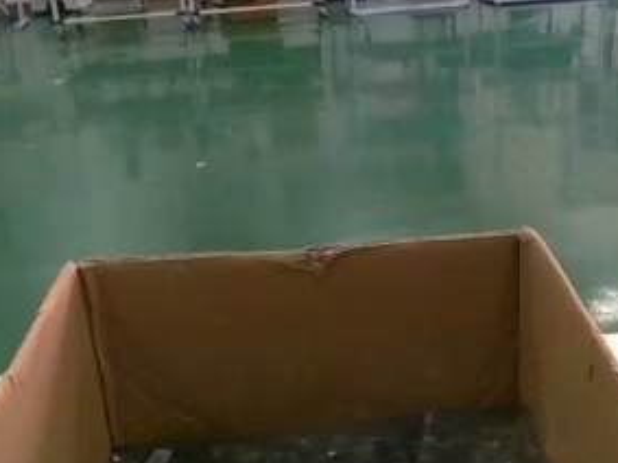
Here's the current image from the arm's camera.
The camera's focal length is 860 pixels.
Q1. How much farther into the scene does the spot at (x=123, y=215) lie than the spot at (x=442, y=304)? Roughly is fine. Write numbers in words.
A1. two hundred eighty-eight centimetres

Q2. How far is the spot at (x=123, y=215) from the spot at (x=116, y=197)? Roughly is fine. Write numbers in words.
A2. twenty centimetres

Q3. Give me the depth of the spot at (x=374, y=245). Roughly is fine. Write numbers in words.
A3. forty-four centimetres

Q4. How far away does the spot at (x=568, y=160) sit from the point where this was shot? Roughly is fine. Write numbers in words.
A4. three hundred forty-six centimetres

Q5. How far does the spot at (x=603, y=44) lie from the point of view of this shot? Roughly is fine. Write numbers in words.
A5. five hundred nineteen centimetres

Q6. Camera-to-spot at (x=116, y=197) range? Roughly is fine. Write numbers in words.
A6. three hundred fifty-one centimetres

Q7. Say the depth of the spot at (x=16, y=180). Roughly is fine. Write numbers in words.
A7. three hundred seventy-nine centimetres

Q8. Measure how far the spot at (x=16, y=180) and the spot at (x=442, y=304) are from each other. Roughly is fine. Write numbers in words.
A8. three hundred sixty-one centimetres

